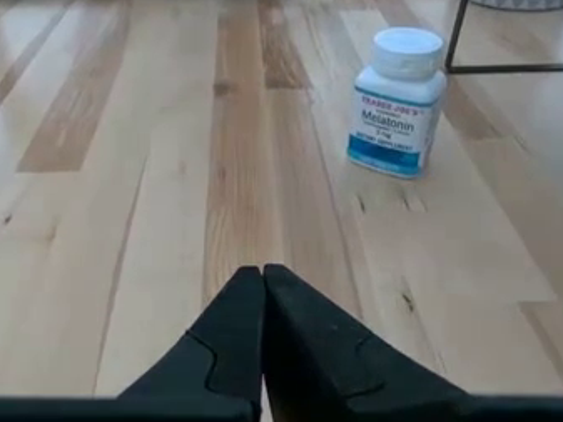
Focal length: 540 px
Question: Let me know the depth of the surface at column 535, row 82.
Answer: The camera is 47.1 centimetres from the surface at column 535, row 82.

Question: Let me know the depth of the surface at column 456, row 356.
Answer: The camera is 25.4 centimetres from the surface at column 456, row 356.

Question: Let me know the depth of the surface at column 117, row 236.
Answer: The camera is 30.4 centimetres from the surface at column 117, row 236.

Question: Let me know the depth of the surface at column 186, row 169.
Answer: The camera is 35.9 centimetres from the surface at column 186, row 169.

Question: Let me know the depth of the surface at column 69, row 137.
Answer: The camera is 38.5 centimetres from the surface at column 69, row 137.

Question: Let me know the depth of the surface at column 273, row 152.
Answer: The camera is 37.7 centimetres from the surface at column 273, row 152.

